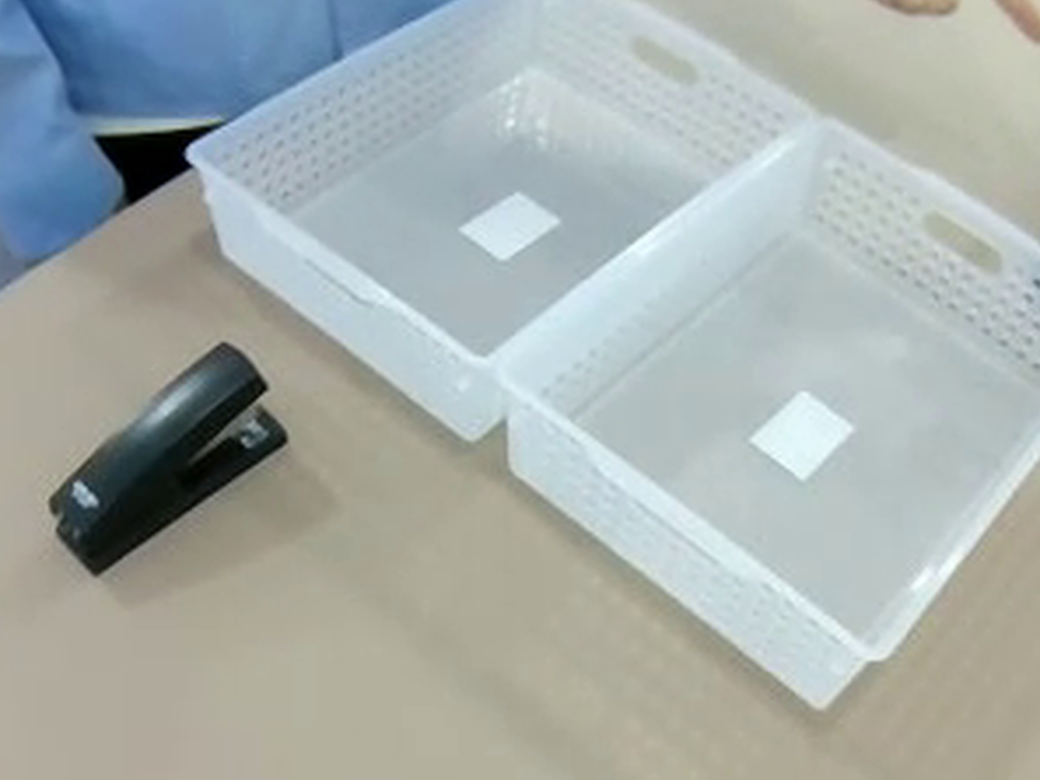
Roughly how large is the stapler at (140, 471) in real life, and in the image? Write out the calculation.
True size ≈ 11.6 cm
Opposite edges: (57, 530), (263, 385)
Size in pixels = √((263 − 57)² + (530 − 385)²) = 252 px
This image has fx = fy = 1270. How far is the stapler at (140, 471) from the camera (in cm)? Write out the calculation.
Depth = focal length × true size / size in pixels = 1270 × 11.6 / 252 = 58.5 cm
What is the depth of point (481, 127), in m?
0.757
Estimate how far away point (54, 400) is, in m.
0.629
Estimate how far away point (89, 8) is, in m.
0.675
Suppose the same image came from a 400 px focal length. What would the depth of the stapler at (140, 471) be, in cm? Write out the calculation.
Depth = focal length × true size / size in pixels = 400 × 11.6 / 252 = 18.4 cm
